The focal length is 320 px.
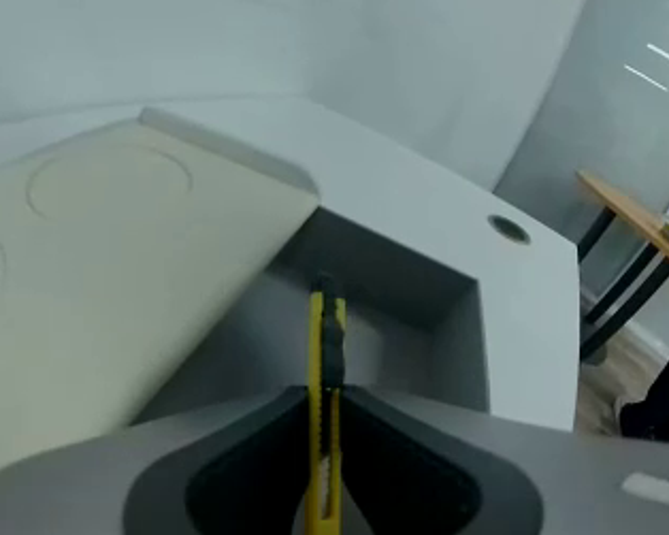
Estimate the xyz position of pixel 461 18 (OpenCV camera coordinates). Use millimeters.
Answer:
(471, -887, 918)

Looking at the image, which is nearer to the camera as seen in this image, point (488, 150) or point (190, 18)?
point (190, 18)

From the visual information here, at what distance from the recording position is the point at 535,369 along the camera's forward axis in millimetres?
214

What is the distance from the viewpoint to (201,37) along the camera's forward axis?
1.267ft

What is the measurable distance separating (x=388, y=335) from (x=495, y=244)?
0.224 metres

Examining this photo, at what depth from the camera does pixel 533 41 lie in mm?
1468

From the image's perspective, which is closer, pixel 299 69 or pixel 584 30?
pixel 299 69

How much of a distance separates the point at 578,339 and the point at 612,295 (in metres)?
1.373

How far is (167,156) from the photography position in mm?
159

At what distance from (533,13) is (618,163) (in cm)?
99.5

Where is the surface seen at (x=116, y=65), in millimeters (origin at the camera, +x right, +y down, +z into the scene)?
(-290, -261, 322)

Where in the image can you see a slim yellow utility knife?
[324, 410]

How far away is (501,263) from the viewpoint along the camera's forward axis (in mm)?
320

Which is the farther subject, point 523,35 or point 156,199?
point 523,35

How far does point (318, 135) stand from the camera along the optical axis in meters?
0.465

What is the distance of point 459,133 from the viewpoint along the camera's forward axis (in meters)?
1.564

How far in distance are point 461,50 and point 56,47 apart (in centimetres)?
133.5

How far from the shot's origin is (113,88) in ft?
1.116
